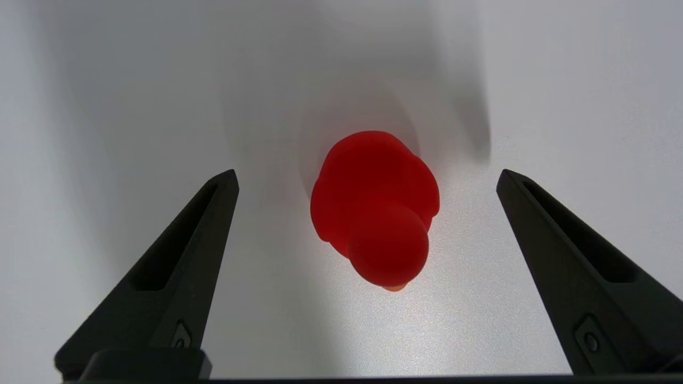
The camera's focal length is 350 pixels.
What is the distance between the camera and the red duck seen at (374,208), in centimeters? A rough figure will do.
Maybe 11 centimeters.
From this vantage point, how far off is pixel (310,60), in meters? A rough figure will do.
Somewhere near 0.13 meters.
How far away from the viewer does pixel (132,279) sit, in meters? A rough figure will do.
0.08 meters or so.
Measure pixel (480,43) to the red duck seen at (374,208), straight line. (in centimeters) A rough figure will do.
approx 8 centimeters
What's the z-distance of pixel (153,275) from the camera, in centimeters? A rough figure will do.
8 centimeters or so.
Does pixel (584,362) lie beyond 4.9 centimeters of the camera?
yep
